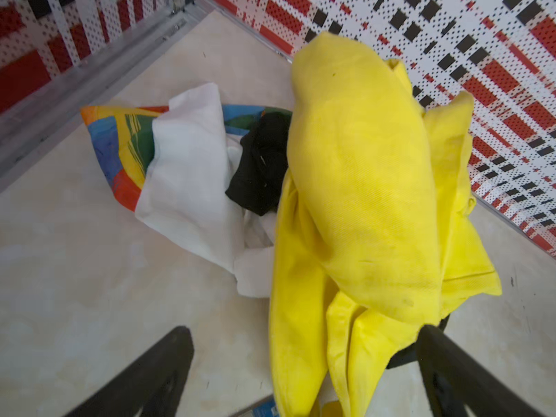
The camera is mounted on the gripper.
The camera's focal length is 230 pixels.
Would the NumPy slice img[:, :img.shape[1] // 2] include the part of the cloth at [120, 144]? yes
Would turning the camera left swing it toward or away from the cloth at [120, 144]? toward
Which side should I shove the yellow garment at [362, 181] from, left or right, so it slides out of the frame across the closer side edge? left
